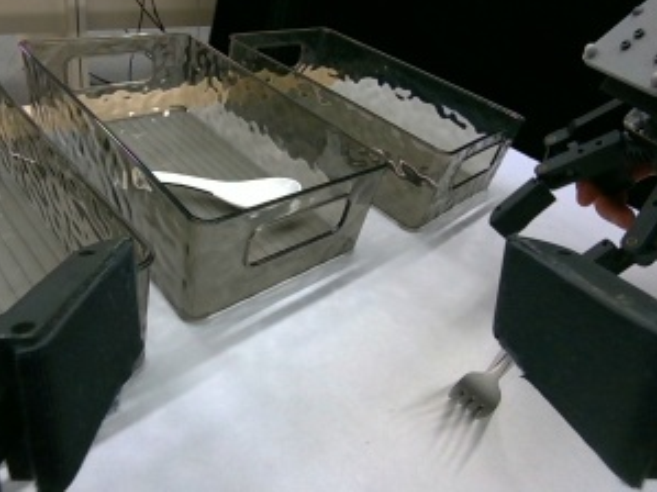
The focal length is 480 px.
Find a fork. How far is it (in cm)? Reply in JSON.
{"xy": [477, 389], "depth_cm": 26.7}
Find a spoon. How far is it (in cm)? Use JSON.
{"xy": [251, 192], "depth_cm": 37.1}
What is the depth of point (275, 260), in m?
0.293
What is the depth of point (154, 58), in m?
0.450
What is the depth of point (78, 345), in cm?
7.3
